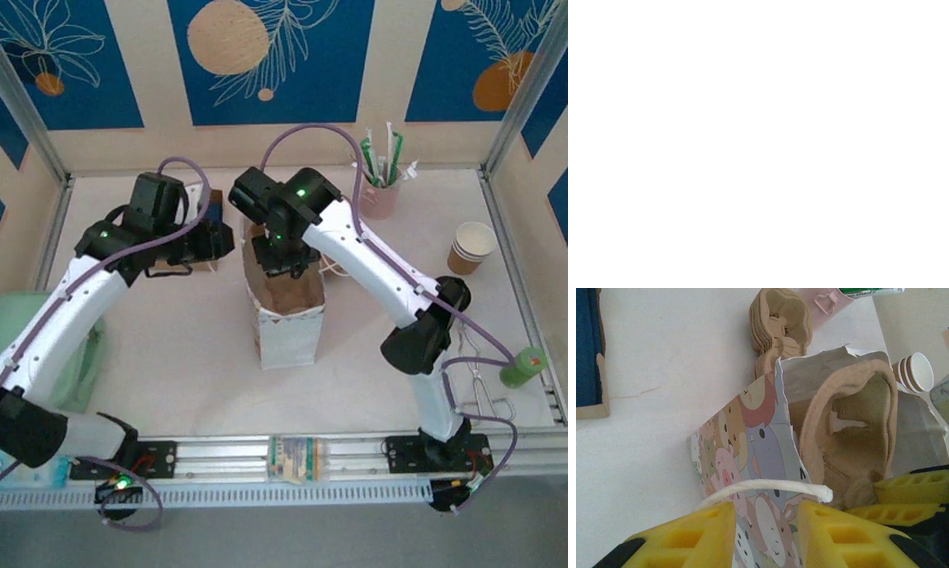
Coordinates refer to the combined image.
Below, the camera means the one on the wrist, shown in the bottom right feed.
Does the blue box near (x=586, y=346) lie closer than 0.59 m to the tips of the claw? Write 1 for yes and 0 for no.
1

